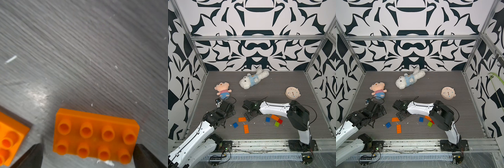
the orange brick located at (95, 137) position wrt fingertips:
right: 0.00 m, up: 0.02 m, back: 0.00 m
